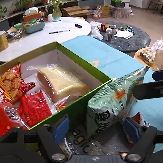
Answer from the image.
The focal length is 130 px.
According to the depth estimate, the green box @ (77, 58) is 269 millimetres from the camera.
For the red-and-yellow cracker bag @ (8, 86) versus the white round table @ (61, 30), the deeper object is the white round table.
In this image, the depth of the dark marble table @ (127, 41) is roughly 860 millimetres.
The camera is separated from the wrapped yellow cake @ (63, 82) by 239 millimetres.
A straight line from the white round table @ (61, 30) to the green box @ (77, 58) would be 660 millimetres long.
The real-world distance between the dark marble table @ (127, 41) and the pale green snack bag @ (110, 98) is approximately 816 millimetres.
